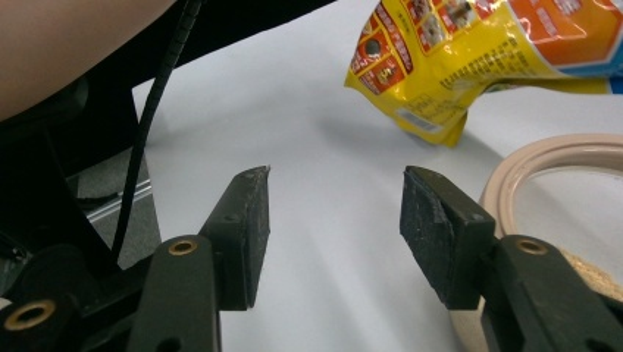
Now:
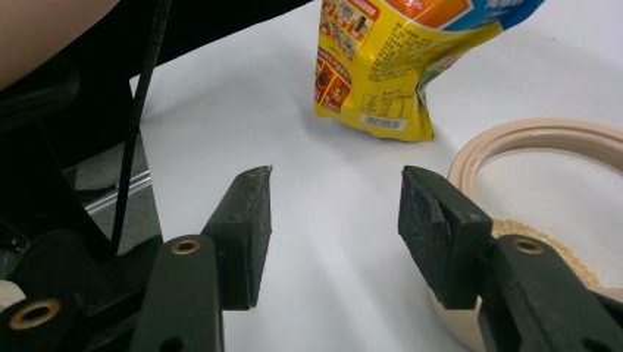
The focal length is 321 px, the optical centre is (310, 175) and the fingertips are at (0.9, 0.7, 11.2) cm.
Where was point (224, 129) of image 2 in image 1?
[230, 138]
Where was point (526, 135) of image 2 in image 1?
[577, 151]
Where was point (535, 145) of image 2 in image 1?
[586, 164]
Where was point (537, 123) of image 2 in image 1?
[589, 139]
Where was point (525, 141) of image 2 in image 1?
[575, 158]
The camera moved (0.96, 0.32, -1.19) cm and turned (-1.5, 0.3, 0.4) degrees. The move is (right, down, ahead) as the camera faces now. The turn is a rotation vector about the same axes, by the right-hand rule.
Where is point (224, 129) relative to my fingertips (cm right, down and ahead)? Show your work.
Same point in image 1: (230, 138)
Lens distortion: small
Corrected for the turn = (230, 138) rotated by (1.5, -0.3, -0.4) degrees = (228, 130)
Disparity in x = 228 - 224 = 4 px, too small to triangulate
Depth ≈ 30.9 cm
Right of the camera = (x - centre x) * depth / focal length = (224 - 310) * 30.9 / 321 = -8.3 cm
Down from the camera = (y - centre y) * depth / focal length = (129 - 175) * 30.9 / 321 = -4.4 cm
Offset = (right, down, depth) - fingertips = (-8.3, -4.4, 30.9) - (0.9, 0.7, 11.2) = (-9.2, -5.1, 19.7) cm
Between the fingers? no
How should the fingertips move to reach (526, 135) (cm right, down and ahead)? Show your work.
Same point in image 1: (577, 151)
Lens distortion: small
Corrected for the turn = (577, 151) rotated by (1.5, -0.3, -0.4) degrees = (575, 141)
Disparity in x = 575 - 526 = 49 px
Pixels from centre = 575 - 310 = 265 px
Depth = (focal length * move right - pixels from centre * move ahead) / disparity = (321 * 0.96 - 265 * (-1.19)) / 49 = (308.16 - (-315.35)) / 49 = 623.51 / 49 = 12.7 cm
Right of the camera = (x - centre x) * depth / focal length = (526 - 310) * 12.7 / 321 = 8.5 cm
Down from the camera = (y - centre y) * depth / focal length = (135 - 175) * 12.7 / 321 = -1.6 cm
Offset = (right, down, depth) - fingertips = (8.5, -1.6, 12.7) - (0.9, 0.7, 11.2) = (7.6, -2.3, 1.5) cm
Between the fingers? no
